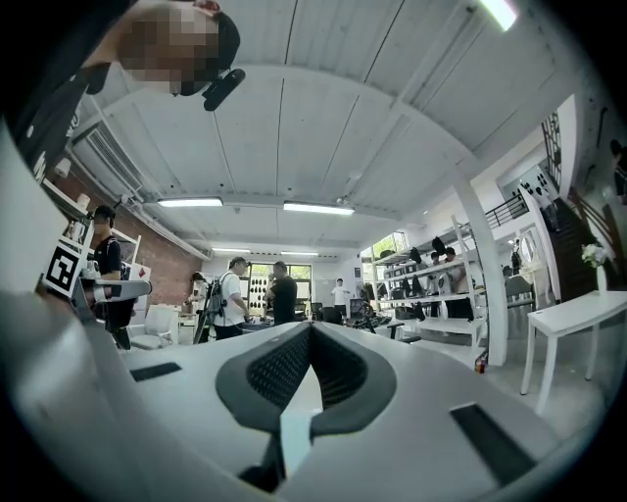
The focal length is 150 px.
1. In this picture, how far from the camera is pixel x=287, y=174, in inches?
85.9
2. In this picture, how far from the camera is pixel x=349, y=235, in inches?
178.5
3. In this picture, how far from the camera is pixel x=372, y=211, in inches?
118.9
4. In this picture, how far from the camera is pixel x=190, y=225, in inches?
139.9
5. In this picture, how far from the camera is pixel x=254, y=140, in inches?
62.5
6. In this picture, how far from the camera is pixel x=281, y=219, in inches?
139.6
